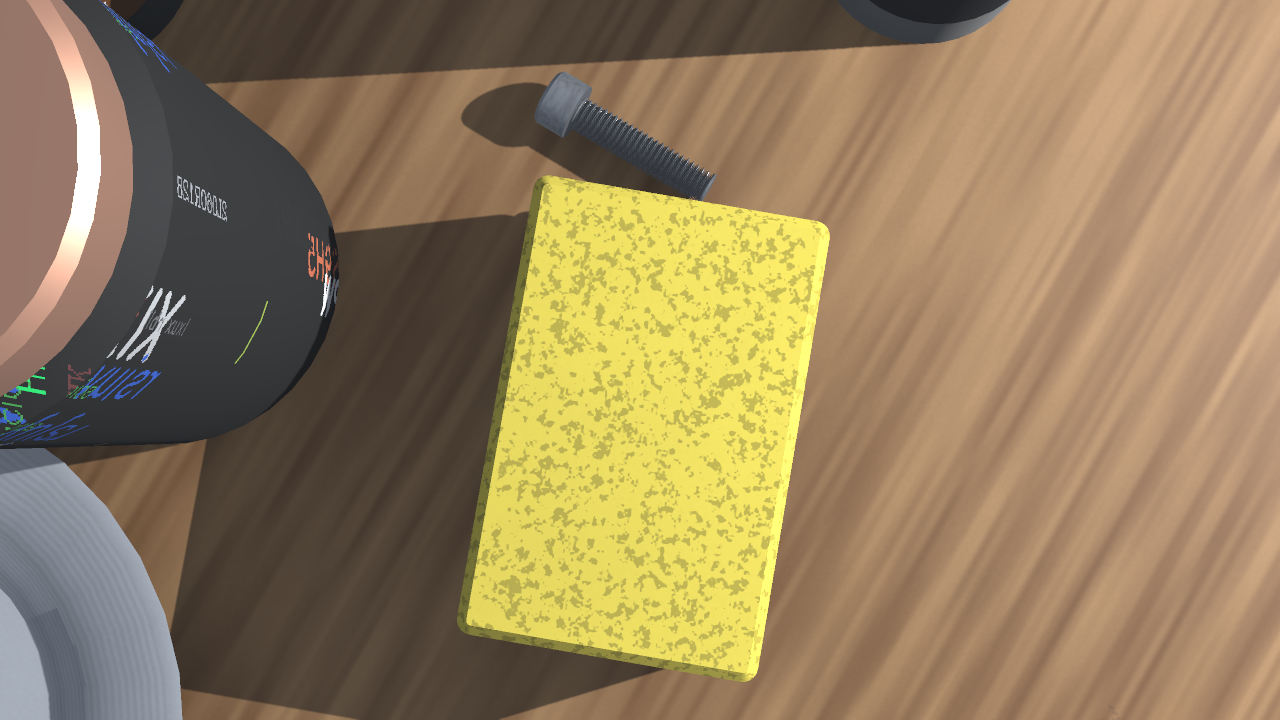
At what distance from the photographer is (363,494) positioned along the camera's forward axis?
29.6 cm

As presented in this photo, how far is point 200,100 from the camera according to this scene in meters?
0.21

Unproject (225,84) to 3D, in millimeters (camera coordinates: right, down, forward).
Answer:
(-91, -60, 300)

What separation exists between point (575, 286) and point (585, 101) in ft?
0.17

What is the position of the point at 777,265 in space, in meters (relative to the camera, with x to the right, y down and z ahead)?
(0.026, -0.018, 0.258)

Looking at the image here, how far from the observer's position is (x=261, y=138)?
0.26m

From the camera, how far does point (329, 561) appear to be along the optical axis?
0.968 feet

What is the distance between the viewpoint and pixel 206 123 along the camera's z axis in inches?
8.33

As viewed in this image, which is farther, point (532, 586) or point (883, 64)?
point (883, 64)

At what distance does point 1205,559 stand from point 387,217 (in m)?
0.19

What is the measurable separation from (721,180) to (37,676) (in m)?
0.18

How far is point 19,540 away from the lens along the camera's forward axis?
285 millimetres

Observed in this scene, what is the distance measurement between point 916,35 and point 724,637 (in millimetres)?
136

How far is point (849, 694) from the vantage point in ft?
0.96

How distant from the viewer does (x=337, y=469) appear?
296 millimetres

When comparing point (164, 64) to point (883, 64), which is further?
point (883, 64)

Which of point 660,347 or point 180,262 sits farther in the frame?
point 660,347
